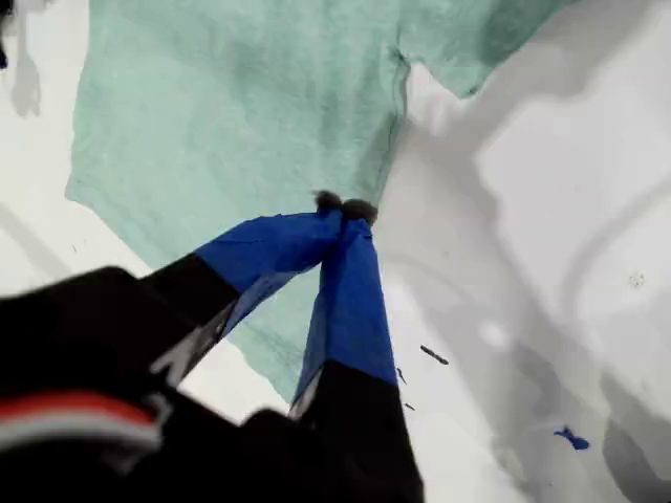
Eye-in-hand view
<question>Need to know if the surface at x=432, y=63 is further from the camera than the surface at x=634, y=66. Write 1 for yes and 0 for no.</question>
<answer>1</answer>
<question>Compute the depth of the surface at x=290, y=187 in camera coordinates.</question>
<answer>about 27.6 cm</answer>
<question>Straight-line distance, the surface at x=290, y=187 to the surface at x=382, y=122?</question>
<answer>about 6.4 cm</answer>
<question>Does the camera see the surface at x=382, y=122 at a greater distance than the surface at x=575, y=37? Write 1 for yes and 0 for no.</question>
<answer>1</answer>
